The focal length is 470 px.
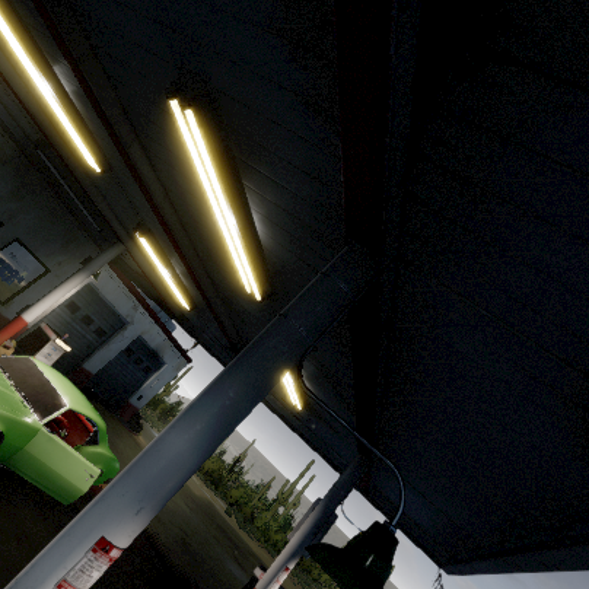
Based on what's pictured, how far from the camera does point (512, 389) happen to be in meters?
3.30

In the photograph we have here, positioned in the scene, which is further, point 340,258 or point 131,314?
point 131,314

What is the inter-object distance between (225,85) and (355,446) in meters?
7.96

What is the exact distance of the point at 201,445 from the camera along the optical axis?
99.9 inches

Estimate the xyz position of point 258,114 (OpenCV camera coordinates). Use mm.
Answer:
(-236, -1233, 3094)

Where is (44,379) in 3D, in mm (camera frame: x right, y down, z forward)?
(-4287, 1418, 8717)

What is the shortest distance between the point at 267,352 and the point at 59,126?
24.3 feet

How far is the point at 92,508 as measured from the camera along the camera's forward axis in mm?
2434

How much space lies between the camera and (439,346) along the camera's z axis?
3.64m

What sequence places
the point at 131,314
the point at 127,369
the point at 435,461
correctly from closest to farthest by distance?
the point at 435,461
the point at 131,314
the point at 127,369

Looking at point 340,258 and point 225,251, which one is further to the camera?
point 225,251

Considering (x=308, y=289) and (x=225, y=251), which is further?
(x=225, y=251)

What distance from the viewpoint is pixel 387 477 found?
9385 millimetres

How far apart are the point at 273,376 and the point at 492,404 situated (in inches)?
79.6

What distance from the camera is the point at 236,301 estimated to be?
25.6ft

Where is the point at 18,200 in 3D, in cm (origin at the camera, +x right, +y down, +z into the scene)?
(-733, -259, 1297)

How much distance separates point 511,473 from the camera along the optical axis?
14.7 feet

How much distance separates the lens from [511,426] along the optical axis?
12.3 ft

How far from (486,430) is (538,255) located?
8.22ft

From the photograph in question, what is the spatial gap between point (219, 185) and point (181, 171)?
1.24 m

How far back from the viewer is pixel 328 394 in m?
7.83

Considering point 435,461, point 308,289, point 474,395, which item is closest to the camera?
point 308,289

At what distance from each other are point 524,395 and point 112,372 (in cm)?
2140
